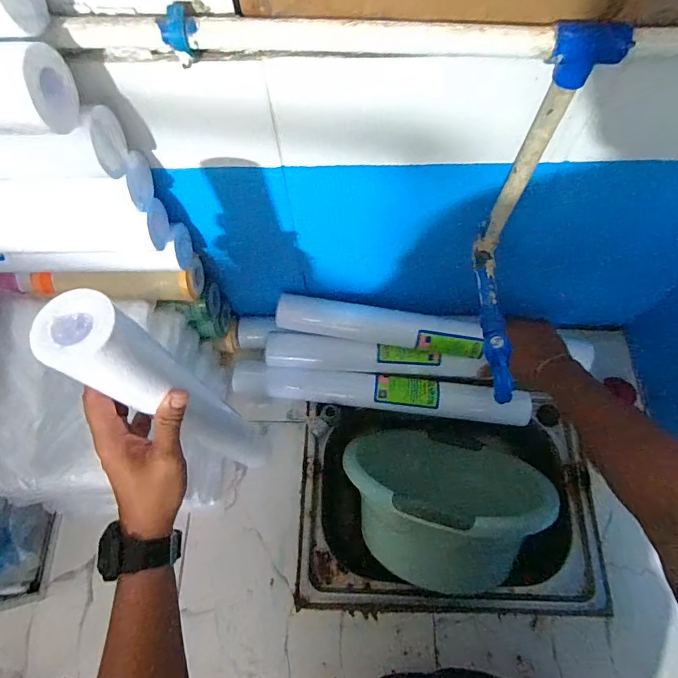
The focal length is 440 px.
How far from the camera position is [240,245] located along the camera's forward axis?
24.03 inches

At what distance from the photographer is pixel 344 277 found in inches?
26.90

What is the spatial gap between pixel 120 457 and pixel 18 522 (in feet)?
1.44

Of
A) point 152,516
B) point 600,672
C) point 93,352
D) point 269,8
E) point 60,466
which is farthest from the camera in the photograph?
point 600,672

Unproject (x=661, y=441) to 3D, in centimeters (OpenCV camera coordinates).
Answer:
(31.2, 10.0, 42.2)

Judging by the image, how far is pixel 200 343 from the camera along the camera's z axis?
28.70 inches

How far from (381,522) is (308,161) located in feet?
1.80

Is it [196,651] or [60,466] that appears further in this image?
[196,651]

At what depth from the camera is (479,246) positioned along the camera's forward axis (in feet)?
1.83

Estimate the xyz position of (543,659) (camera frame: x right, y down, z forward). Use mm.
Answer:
(299, 466, 635)

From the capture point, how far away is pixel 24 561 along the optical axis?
667mm

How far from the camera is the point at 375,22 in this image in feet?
1.07

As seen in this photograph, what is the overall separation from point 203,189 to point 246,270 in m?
0.18

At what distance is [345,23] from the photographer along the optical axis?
1.082 feet

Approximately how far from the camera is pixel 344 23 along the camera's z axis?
12.99 inches

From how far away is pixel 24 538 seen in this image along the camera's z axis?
66.5 centimetres

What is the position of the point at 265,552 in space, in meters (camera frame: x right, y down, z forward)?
(-0.119, 0.347, 0.706)

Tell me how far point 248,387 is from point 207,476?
0.523 ft

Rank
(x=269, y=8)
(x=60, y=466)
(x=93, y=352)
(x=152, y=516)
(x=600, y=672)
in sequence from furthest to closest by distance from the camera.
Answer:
(x=600, y=672) → (x=60, y=466) → (x=152, y=516) → (x=269, y=8) → (x=93, y=352)

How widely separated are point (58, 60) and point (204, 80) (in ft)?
0.36

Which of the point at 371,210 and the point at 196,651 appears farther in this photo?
the point at 196,651

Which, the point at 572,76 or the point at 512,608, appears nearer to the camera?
the point at 572,76

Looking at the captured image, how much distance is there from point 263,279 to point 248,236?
119 mm
